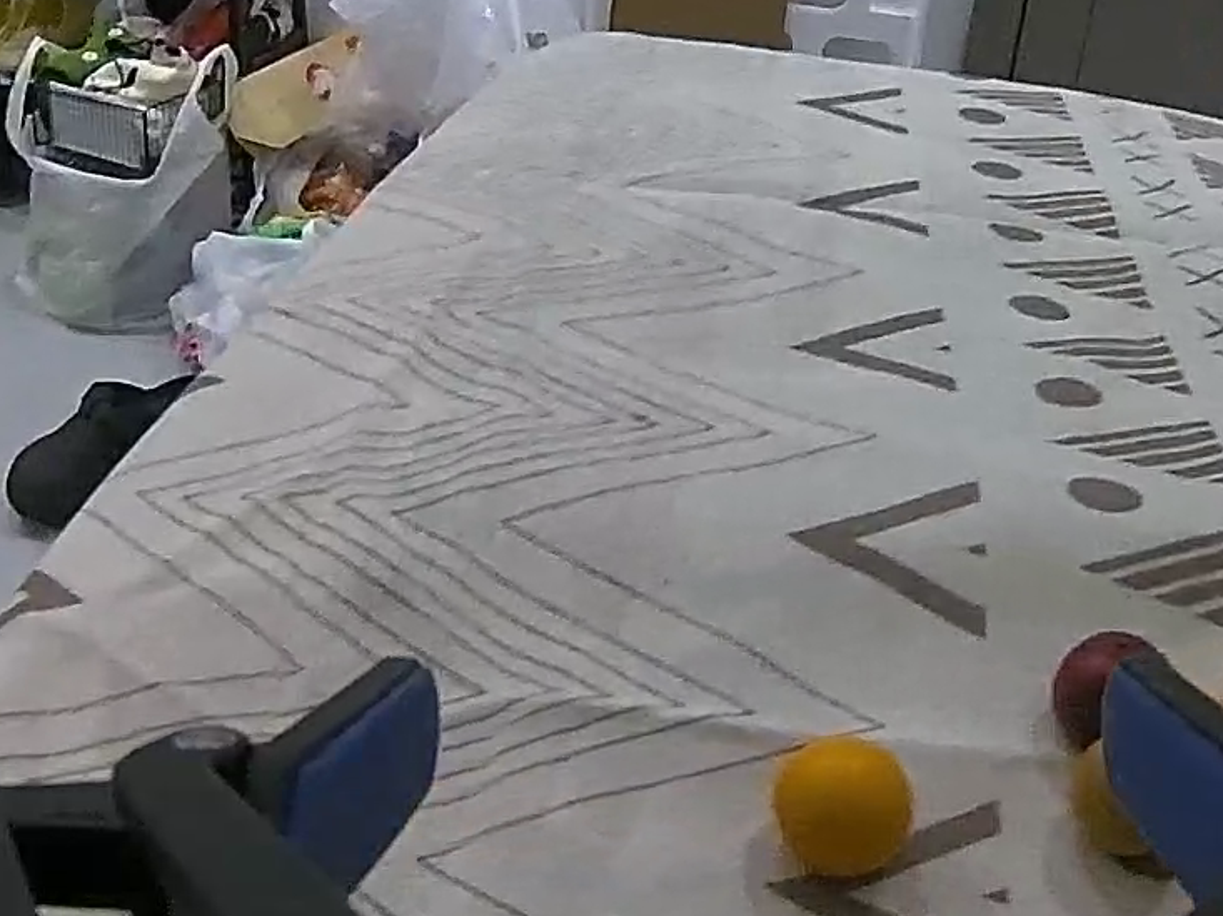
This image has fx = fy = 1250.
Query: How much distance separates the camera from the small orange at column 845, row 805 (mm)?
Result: about 202 mm
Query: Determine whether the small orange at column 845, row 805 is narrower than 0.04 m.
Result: yep
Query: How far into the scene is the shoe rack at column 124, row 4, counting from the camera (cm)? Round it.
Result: about 156 cm
